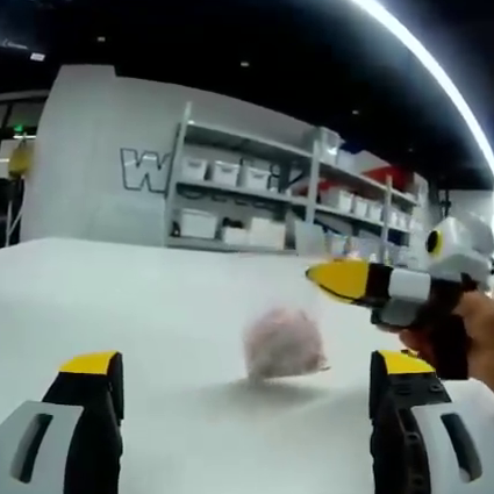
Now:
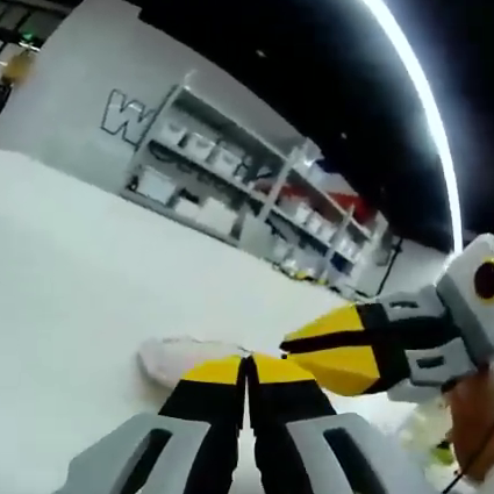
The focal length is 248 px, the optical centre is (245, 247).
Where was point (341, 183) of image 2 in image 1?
[370, 158]
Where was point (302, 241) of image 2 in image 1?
[355, 228]
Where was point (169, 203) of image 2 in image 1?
[216, 237]
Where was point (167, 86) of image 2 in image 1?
[172, 127]
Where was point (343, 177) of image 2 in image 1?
[370, 152]
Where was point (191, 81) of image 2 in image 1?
[192, 115]
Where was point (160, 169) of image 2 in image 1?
[196, 206]
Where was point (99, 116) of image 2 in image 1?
[119, 177]
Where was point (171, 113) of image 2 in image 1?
[186, 151]
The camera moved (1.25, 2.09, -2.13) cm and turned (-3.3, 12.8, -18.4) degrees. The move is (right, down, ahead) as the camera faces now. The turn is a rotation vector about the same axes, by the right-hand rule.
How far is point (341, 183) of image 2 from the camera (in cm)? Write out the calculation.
Same point in image 1: (370, 158)
Lens distortion: too large to triangulate
Depth ≈ 449.7 cm
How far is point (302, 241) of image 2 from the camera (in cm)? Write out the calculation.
Same point in image 1: (355, 228)
Lens distortion: too large to triangulate
Depth ≈ 378.0 cm
